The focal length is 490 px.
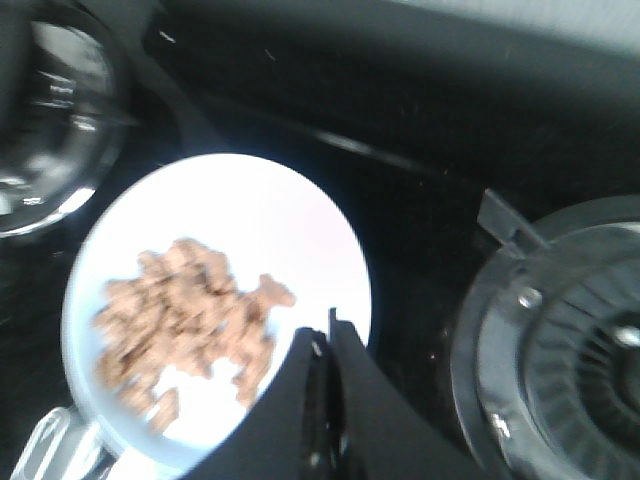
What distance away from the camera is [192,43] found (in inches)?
14.51

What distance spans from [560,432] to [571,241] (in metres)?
0.094

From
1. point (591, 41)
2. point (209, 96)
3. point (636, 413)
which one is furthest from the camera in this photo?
point (209, 96)

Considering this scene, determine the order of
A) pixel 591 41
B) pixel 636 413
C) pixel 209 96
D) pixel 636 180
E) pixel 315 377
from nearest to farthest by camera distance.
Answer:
pixel 315 377 < pixel 636 413 < pixel 636 180 < pixel 591 41 < pixel 209 96

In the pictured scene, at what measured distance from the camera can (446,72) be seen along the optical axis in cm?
32.0

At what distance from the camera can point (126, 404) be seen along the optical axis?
293 millimetres

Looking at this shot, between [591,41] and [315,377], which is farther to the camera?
[591,41]

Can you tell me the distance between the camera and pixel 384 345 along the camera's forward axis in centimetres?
28.1

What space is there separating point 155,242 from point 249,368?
0.105 metres

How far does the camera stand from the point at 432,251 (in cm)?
28.8

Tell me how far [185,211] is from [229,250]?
0.041m

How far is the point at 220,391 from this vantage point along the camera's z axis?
29.2cm

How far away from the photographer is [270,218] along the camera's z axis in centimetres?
31.0

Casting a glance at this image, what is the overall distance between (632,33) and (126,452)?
388mm

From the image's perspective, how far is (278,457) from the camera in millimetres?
65

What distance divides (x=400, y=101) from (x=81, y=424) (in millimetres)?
273

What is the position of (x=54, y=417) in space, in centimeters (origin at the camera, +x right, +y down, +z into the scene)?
(-14.8, 10.7, 28.0)

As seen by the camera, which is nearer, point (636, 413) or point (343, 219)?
point (636, 413)

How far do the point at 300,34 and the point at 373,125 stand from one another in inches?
3.60

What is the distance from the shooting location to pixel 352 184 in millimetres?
311

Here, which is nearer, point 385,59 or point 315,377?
point 315,377

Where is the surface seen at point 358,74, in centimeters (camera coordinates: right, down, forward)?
(2.8, -10.4, 33.3)

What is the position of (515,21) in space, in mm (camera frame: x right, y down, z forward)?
(128, -134, 321)
